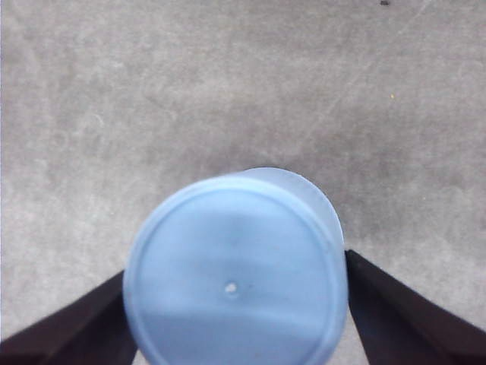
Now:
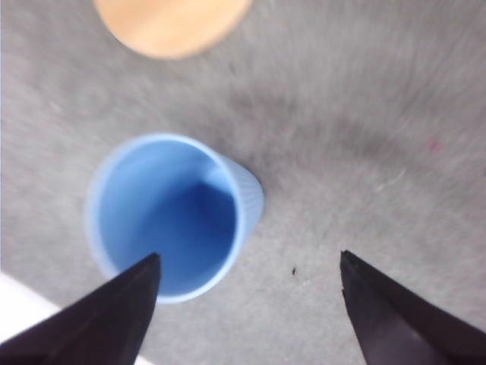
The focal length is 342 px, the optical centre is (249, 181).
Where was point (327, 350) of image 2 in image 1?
out of view
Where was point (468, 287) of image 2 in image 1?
out of view
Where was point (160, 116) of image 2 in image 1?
out of view
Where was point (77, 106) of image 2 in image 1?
out of view
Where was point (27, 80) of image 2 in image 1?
out of view
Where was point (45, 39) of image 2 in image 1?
out of view
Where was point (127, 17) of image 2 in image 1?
out of view
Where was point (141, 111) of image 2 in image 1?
out of view
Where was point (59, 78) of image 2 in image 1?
out of view
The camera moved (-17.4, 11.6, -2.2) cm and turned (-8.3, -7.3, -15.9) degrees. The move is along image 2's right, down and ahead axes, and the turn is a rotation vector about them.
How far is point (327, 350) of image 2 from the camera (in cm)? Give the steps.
Match in image 1: out of view, so can't triangulate
Estimated depth ≈ 25.6 cm
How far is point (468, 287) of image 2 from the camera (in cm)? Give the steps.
Match in image 1: out of view, so can't triangulate
Estimated depth ≈ 23.2 cm
